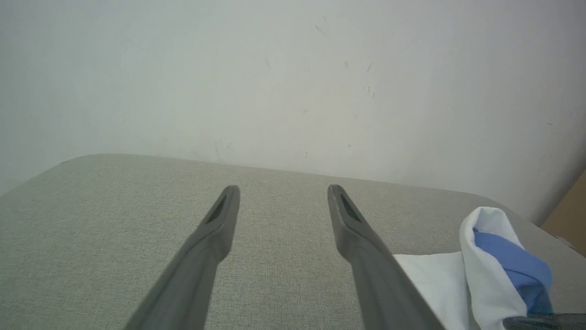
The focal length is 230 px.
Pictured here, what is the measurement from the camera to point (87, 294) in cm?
20.0

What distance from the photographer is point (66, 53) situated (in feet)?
1.597

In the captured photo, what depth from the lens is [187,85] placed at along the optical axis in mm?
556

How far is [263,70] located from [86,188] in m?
0.424

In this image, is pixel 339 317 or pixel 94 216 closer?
pixel 339 317

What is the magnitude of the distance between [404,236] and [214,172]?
365 millimetres

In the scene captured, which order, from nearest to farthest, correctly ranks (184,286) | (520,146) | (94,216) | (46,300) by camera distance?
(184,286)
(46,300)
(94,216)
(520,146)

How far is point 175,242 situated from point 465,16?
783 millimetres

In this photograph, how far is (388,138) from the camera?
68.4 cm

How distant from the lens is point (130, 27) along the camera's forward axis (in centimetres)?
48.2

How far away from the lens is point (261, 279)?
0.242 metres

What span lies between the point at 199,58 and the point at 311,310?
549 mm

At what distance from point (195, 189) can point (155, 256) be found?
0.157 meters

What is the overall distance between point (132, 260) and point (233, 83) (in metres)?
0.443

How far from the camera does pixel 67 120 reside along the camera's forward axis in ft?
1.825

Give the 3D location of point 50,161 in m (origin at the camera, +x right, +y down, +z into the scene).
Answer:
(-0.667, 0.004, 0.597)

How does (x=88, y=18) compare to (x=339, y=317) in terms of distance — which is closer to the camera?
(x=339, y=317)

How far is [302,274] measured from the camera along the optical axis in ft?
0.841

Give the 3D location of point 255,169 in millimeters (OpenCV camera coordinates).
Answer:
(-80, 22, 501)

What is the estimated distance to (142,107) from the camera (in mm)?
569

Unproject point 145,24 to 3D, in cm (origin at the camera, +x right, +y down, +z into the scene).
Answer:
(-32.0, -29.8, 48.4)

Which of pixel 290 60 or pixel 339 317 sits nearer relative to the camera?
pixel 339 317

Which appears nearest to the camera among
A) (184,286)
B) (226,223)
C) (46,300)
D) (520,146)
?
(184,286)
